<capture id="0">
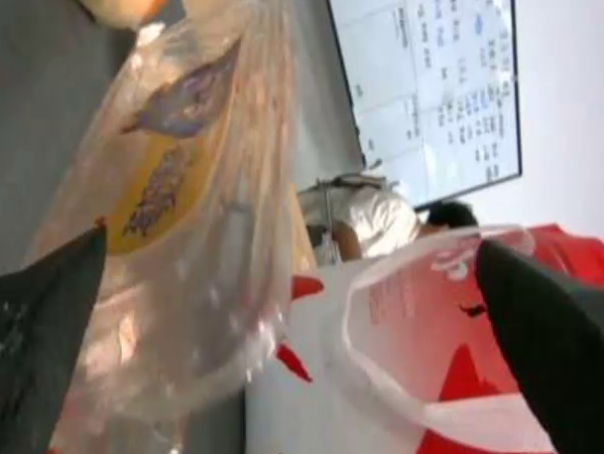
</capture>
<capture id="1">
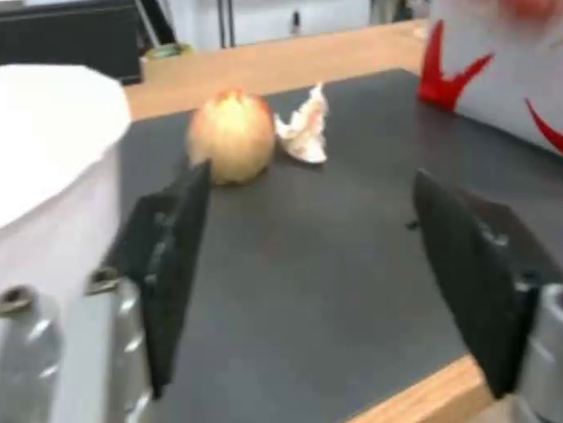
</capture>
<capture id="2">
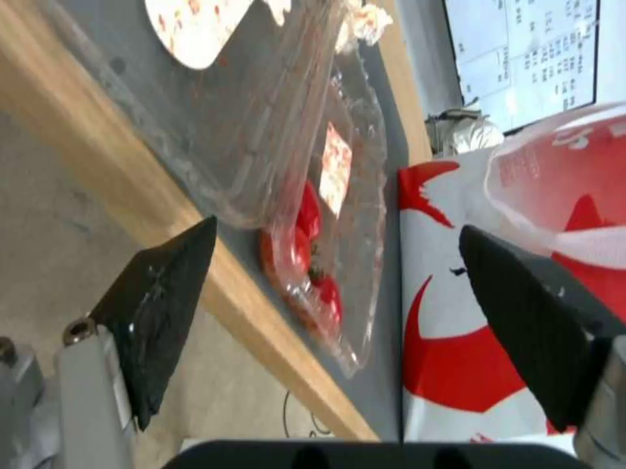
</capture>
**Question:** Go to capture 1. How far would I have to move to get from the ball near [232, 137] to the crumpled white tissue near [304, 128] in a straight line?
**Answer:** 0.07 meters.

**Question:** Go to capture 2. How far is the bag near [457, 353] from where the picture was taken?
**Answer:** 0.30 meters.

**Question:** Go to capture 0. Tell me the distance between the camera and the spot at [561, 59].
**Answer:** 2.87 meters.

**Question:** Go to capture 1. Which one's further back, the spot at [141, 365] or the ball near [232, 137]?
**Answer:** The ball near [232, 137].

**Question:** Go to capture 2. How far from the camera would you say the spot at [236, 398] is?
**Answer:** 1.04 meters.

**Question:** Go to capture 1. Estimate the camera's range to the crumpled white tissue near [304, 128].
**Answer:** 0.38 meters.

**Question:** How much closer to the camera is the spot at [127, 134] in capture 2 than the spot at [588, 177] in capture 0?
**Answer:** 3.10 meters.

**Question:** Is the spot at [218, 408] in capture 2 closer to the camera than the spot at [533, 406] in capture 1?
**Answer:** No.

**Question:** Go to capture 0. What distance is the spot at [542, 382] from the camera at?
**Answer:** 0.11 meters.

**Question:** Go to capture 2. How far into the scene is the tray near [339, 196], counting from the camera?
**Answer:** 0.22 meters.

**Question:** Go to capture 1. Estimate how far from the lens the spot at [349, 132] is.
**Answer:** 0.45 meters.

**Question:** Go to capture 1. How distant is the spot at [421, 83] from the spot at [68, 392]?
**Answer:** 0.53 meters.

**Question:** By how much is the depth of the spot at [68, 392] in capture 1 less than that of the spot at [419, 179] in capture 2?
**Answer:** 0.36 meters.

